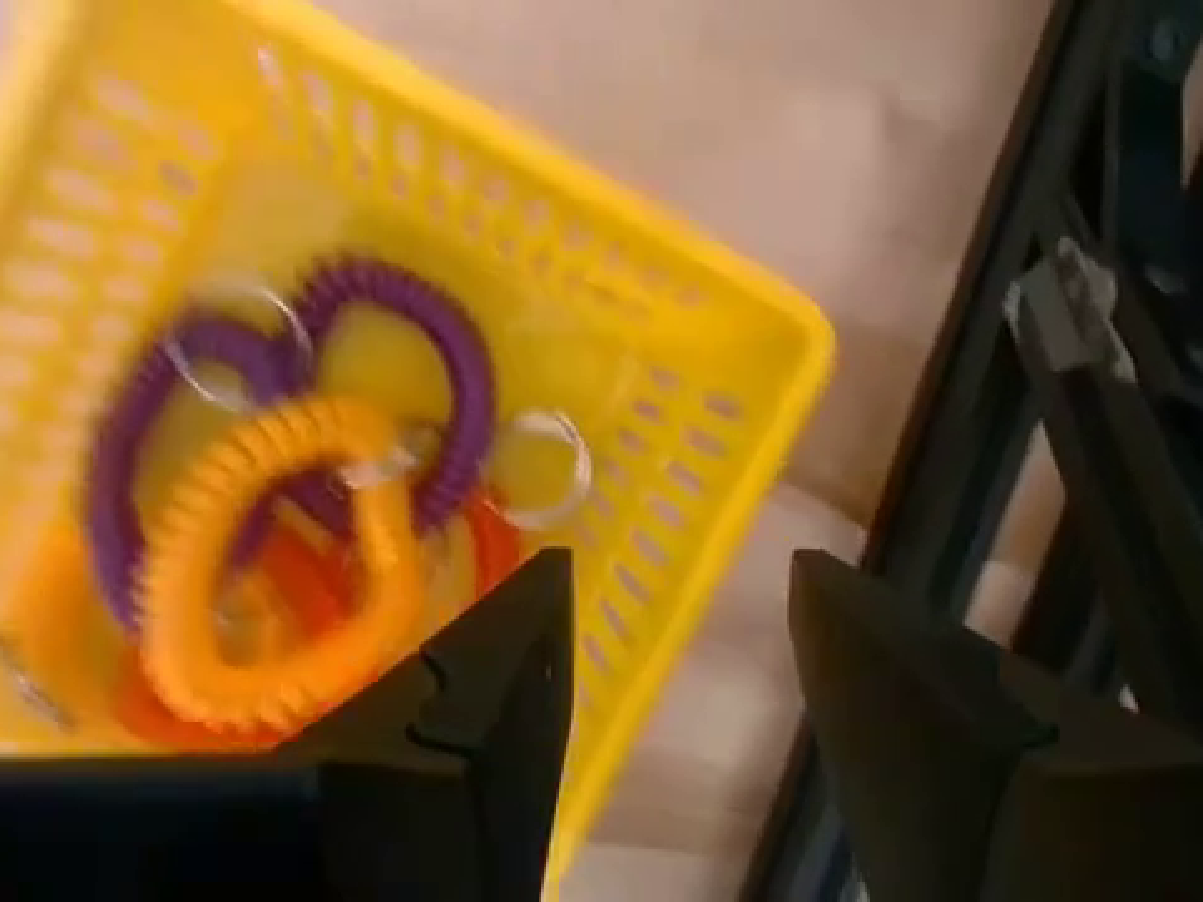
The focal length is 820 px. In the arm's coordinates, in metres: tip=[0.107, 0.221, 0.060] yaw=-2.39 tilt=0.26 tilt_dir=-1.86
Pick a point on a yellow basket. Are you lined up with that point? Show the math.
Yellow basket: at (209, 139)
Going straight down, the gripper lands at: (592, 460)
Error right in the picture ≈ -0.070 m
Error up in the picture ≈ 0.064 m
Picture right, in the arm's axes = (cos(yaw), sin(yaw)) = (cos(-2.39), sin(-2.39)) = (-0.731, -0.683)
Picture up, in the arm's axes = (-sin(yaw), cos(yaw)) = (0.683, -0.731)
Move = error right · picture right + error up · picture up = -0.070 · (-0.731, -0.683) + 0.064 · (0.683, -0.731) = (0.095, 0.001) m
New position = tip + move = (0.107, 0.221) + (0.095, 0.001) = (0.202, 0.222) m
Distance to move = √(0.095² + 0.001²) = 0.095 m
Lined up (within 0.02 m)? 0.095 ≥ 0.02, so no
